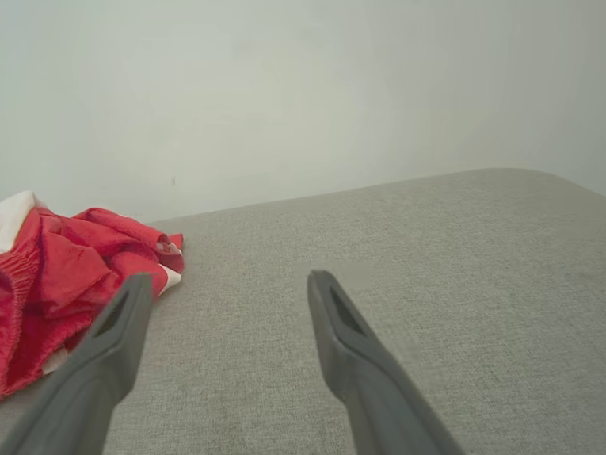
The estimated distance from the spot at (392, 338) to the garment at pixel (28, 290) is 0.218 meters.
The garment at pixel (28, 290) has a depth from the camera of 0.202 meters.
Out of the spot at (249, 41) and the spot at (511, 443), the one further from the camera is the spot at (249, 41).
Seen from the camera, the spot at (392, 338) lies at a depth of 0.241 meters.
